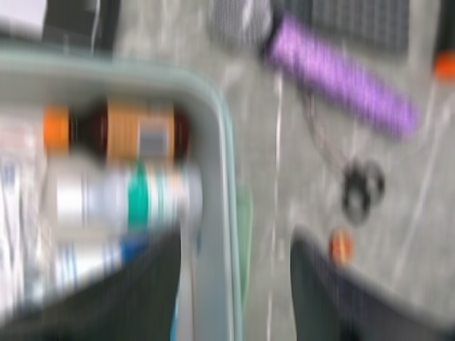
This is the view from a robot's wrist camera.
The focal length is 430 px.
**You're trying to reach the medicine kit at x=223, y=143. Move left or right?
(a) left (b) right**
(a)

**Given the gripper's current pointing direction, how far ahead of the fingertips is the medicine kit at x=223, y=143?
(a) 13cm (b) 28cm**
(a)

